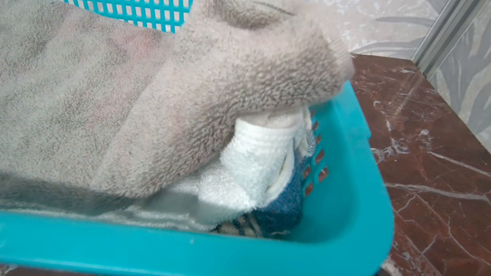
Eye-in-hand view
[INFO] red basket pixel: Not found
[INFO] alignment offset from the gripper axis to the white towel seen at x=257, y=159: Right 8 millimetres and up 37 millimetres
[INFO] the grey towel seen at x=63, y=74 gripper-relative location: Left 145 millimetres, up 46 millimetres and forward 134 millimetres
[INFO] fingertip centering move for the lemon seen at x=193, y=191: Not visible
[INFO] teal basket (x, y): x=168, y=251
